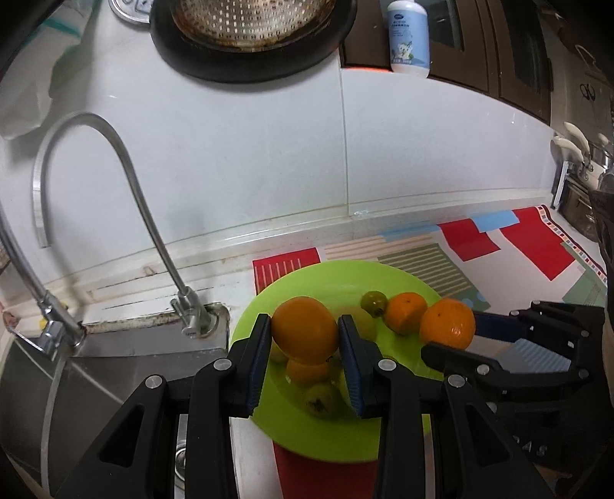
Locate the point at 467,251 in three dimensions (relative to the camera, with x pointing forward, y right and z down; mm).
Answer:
(302, 254, -14)

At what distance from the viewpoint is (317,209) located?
1.041 ft

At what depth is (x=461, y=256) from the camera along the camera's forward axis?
0.297 m

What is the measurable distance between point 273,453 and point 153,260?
297 millimetres

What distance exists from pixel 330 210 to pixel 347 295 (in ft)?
0.414

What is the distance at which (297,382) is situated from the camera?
172 millimetres

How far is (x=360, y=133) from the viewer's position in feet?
0.857

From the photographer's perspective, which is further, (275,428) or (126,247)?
(126,247)

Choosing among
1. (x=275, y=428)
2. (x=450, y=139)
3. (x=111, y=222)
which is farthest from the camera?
(x=450, y=139)

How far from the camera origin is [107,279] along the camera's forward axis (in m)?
0.291

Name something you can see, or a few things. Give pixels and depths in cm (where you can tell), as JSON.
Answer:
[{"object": "white bottle", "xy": [408, 36]}, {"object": "lime-green plate", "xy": [345, 274], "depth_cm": 27.4}]

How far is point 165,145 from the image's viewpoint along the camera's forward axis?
0.722 ft

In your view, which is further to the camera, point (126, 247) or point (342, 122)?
point (126, 247)

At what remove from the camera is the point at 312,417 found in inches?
6.09

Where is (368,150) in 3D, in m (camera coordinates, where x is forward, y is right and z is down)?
(0.277, 0.085, -0.144)

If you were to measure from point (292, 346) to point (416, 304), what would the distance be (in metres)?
0.143

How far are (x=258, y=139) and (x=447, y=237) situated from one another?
0.309 metres

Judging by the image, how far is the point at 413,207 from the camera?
0.337 metres
